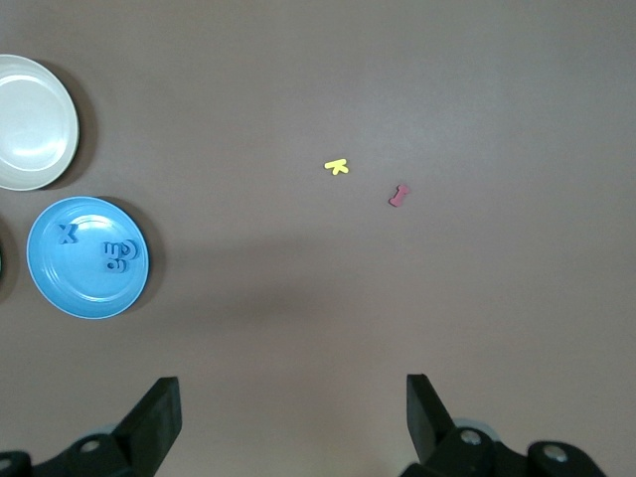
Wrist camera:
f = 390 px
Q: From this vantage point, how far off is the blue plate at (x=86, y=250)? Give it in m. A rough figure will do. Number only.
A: 0.62
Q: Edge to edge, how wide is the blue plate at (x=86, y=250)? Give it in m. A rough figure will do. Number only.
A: 0.20
